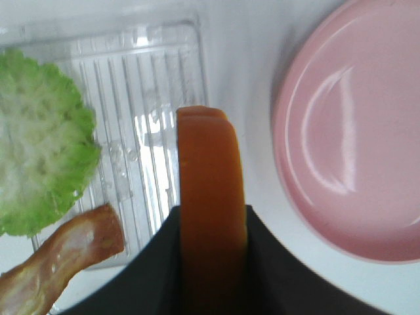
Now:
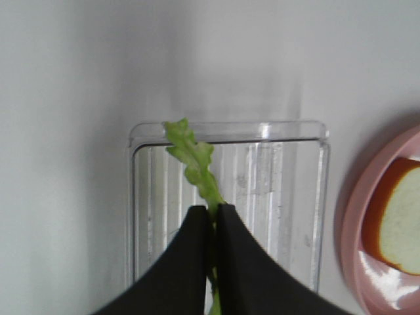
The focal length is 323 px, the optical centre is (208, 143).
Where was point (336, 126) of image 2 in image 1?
[252, 24]
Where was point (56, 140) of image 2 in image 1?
out of view
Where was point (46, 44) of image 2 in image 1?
out of view
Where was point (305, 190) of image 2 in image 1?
[227, 100]
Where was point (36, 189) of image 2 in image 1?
out of view
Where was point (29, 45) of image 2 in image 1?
out of view
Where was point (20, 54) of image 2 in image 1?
out of view
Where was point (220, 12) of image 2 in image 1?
out of view
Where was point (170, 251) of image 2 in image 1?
on the gripper
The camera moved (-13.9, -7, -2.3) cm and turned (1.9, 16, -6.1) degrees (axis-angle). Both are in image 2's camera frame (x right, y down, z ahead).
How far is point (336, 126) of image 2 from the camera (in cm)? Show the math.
Same point in image 1: (252, 24)
Lens distortion: small
Corrected for the turn = (252, 24) rotated by (-1.9, -16, 6.1) degrees = (173, 37)
Parallax in x = 173 - 336 = -163 px
Pixels from centre = 173 - 208 = -35 px
Depth = (focal length * move right - pixels from centre * move ahead) / parallax = (323 * (-13.9) - (-35) * (-2.3)) / (-163) = (-4489.7 - 80.5) / (-163) = -4570.2 / (-163) = 28.0 cm
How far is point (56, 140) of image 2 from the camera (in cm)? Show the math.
Same point in image 1: out of view, so can't triangulate
Depth by eye: about 21.5 cm
